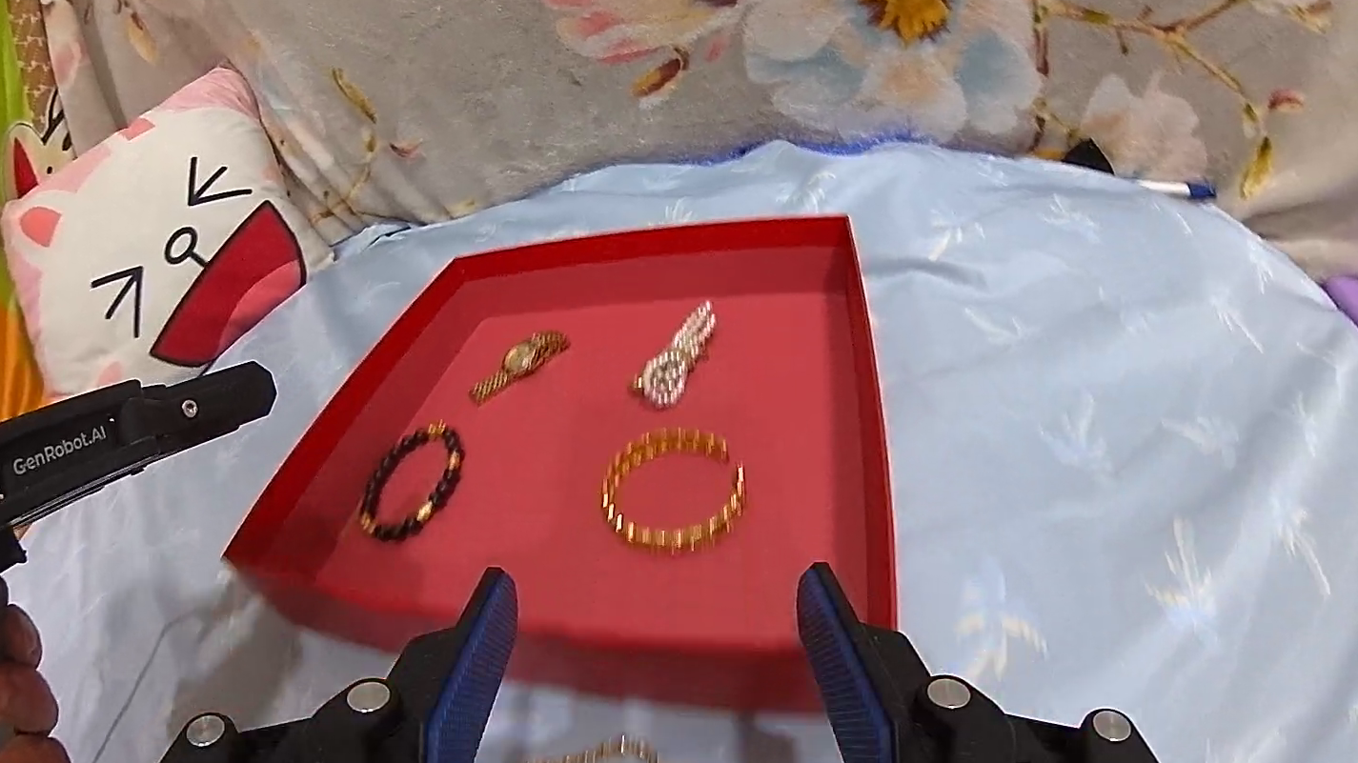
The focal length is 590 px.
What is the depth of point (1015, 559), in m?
0.178
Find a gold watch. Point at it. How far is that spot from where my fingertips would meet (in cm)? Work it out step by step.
Where the fingertips would meet: at (662, 597), depth: about 12.9 cm
Gold watch: at (545, 346), depth: about 31.9 cm
Ahead = object depth - fingertip depth = 31.9 - 12.9 = 19.0 cm
Right of the fingertips: about -6.3 cm
Down from the fingertips: about -8.5 cm
Distance = sqrt(ahead^2 + right^2 + down^2) = sqrt(19.0^2 + (-6.3)^2 + (-8.5)^2) = 21.7 cm
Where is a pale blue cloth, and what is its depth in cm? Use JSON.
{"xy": [1154, 461], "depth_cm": 18.8}
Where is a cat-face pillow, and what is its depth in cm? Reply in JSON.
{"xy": [195, 250], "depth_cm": 40.7}
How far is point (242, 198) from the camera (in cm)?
43.9
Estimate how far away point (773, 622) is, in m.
0.186
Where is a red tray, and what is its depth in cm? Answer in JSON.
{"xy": [614, 298], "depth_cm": 34.7}
